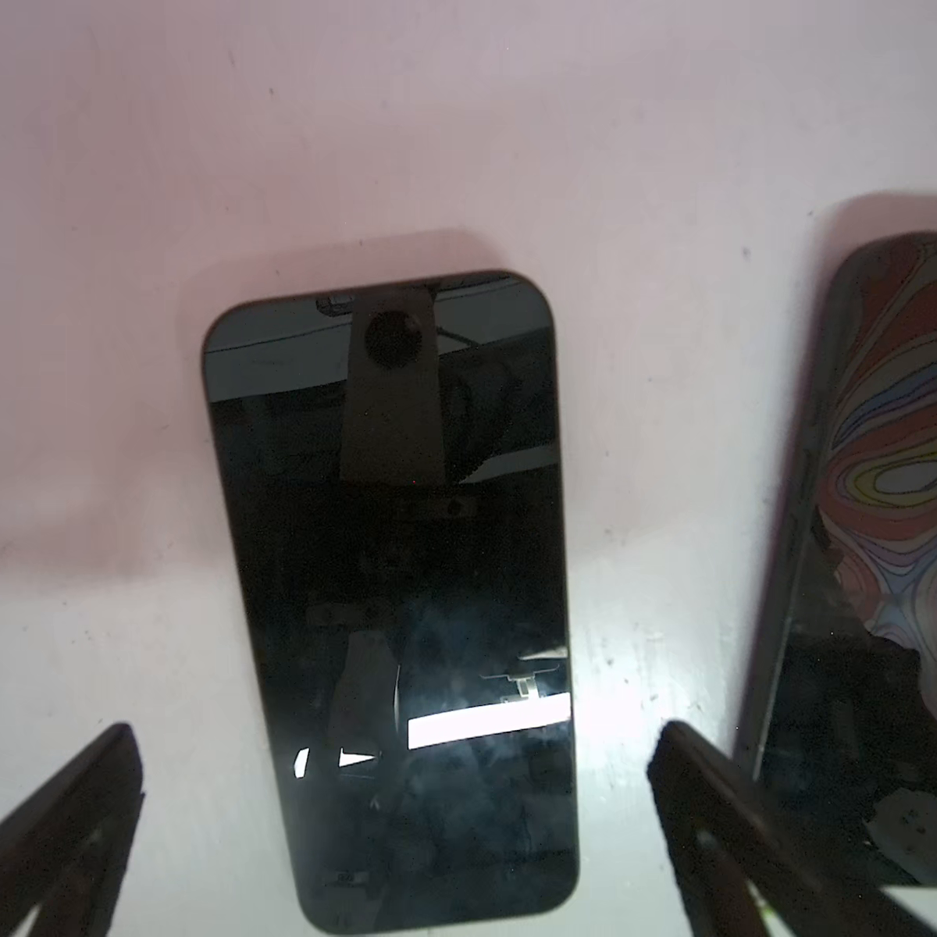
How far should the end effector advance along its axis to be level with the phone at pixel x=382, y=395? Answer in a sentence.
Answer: The forward distance from the fingertips along the gripper's axis to the phone at pixel x=382, y=395 is 4.1 cm.
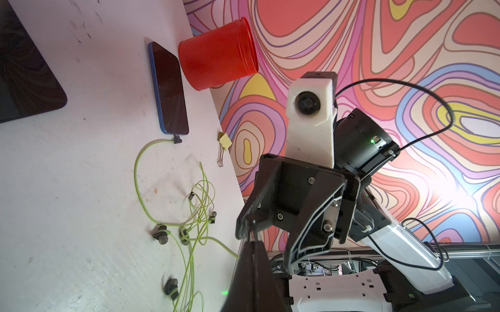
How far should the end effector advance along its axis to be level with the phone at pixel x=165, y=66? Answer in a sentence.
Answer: The forward distance from the fingertips along the gripper's axis to the phone at pixel x=165, y=66 is 28.4 cm.
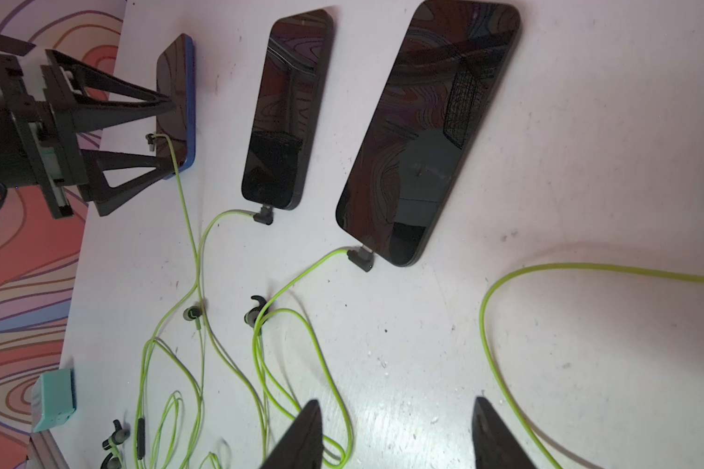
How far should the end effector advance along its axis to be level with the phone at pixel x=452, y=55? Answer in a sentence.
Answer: The forward distance from the fingertips along the gripper's axis to the phone at pixel x=452, y=55 is 15.1 cm.
